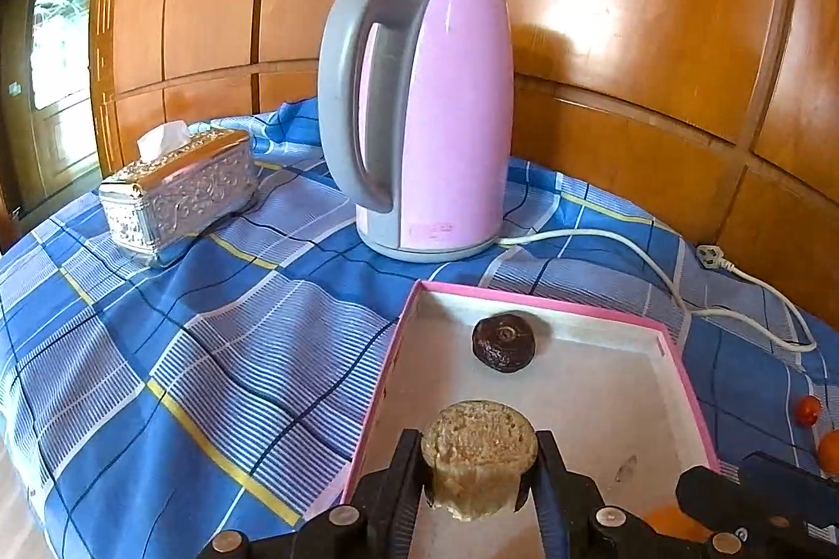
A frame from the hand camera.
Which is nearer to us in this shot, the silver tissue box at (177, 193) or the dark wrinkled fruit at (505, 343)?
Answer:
The dark wrinkled fruit.
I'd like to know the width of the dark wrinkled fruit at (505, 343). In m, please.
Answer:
About 0.041 m.
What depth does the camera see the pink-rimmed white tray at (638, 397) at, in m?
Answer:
About 0.248 m.
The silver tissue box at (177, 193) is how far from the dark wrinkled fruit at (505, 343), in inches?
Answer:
About 13.5 in.
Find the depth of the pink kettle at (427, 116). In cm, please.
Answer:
About 25.1 cm.
